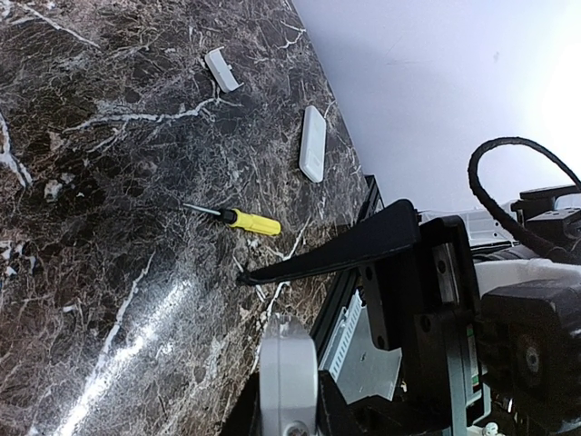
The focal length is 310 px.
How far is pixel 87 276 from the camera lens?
189mm

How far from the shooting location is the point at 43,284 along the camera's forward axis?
160 mm

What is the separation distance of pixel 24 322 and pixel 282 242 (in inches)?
12.23

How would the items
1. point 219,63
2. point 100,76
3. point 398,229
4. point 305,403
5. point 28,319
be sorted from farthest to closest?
point 219,63
point 100,76
point 28,319
point 398,229
point 305,403

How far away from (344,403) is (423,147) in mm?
755

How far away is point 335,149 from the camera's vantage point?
60.4cm

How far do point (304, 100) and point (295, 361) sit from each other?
514mm

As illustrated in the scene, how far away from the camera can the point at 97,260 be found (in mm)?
199

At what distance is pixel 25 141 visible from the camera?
0.16 m

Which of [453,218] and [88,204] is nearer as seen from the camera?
[453,218]

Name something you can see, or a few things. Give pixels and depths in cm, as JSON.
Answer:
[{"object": "remote control", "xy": [312, 145], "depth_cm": 48.4}]

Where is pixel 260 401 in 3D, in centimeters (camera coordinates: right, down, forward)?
(-0.6, 4.8, 7.2)

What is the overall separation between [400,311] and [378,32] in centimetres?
66.9

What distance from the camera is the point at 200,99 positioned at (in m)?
0.31

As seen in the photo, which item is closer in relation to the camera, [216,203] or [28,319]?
[28,319]

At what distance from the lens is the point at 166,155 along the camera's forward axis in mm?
266

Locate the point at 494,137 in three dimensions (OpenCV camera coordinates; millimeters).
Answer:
(507, -195, 611)

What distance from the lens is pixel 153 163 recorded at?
0.25 metres
